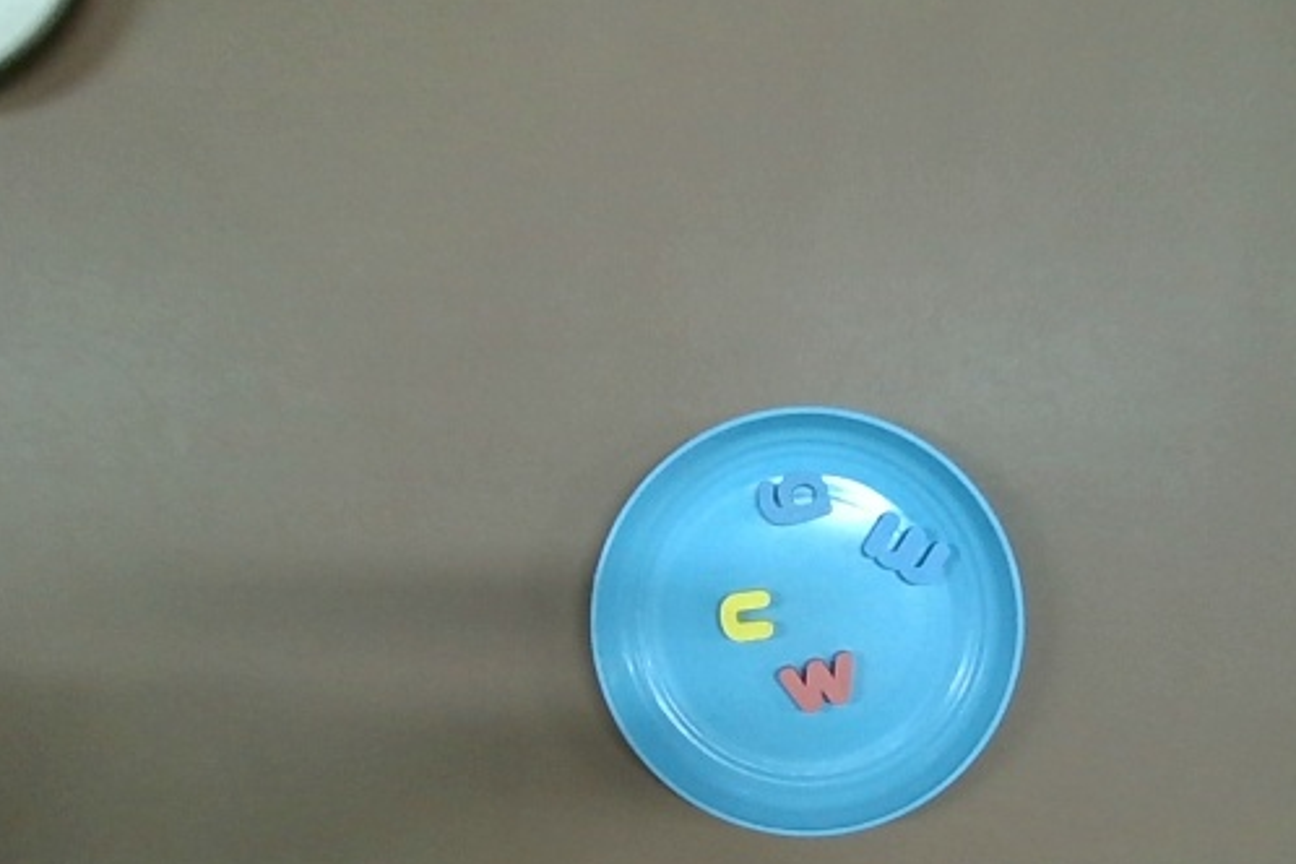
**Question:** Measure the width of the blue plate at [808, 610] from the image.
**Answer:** 7.8 inches.

